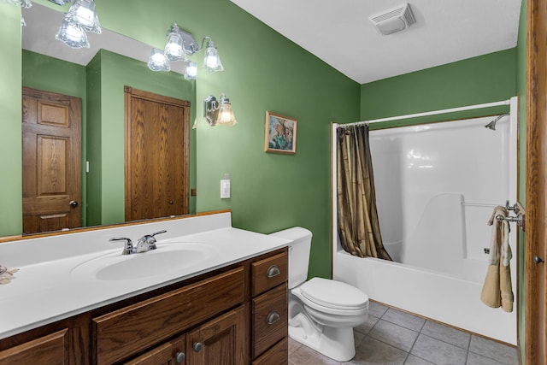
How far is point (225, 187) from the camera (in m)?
1.695
